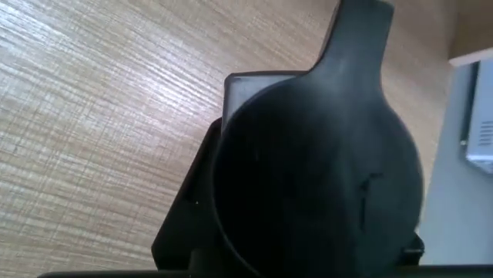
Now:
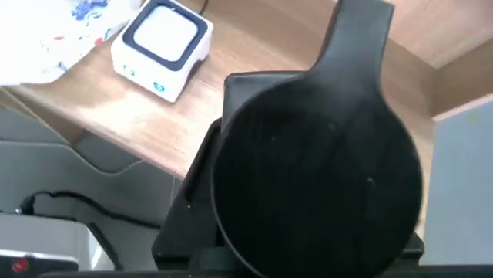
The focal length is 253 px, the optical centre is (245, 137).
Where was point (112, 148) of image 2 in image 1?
out of view
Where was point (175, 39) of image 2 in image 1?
out of view
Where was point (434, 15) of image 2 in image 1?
out of view
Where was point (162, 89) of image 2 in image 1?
out of view
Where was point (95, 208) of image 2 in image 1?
out of view
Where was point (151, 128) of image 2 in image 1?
out of view
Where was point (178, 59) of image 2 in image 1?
out of view
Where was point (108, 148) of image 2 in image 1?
out of view
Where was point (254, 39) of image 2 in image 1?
out of view
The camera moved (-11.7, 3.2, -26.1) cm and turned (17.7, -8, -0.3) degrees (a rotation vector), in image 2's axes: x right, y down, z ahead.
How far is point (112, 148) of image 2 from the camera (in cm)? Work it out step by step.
In image 1: out of view, so can't triangulate
Depth by eye: about 101.4 cm
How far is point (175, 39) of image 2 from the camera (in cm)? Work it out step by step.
In image 1: out of view, so can't triangulate
Depth by eye: about 33.8 cm
